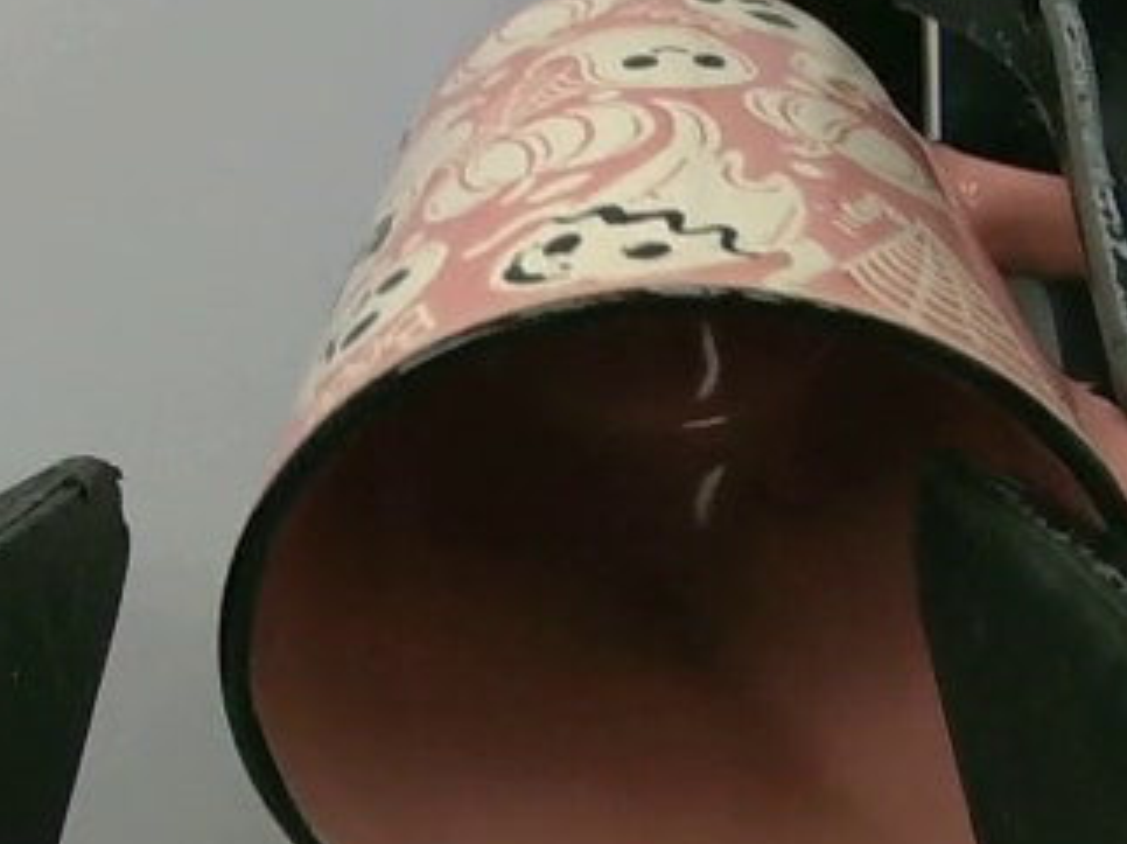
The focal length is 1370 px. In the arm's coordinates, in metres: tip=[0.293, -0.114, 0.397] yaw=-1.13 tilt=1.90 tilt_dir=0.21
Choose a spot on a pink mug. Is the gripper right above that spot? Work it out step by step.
Pink mug: at (582, 691)
Going straight down, the gripper lands at: (661, 671)
Gap right in the image ~ -0.009 m
Gap up in the image ~ -0.002 m
Image right, in the arm's axes = (cos(yaw), sin(yaw)) = (cos(-1.13), sin(-1.13)) = (0.427, -0.904)
Image up, in the arm's axes = (-sin(yaw), cos(yaw)) = (0.904, 0.427)
Move = gap right * image right + gap up * image up = -0.009 * (0.427, -0.904) + (-0.002) * (0.904, 0.427) = (-0.006, 0.007) m
Goal = tip + move = (0.293, -0.114) + (-0.006, 0.007) = (0.287, -0.107) m
Length of the move = sqrt((-0.006)**2 + 0.007**2) = 0.009 m
Lined up (within 0.02 m)? 0.009 < 0.02, so yes
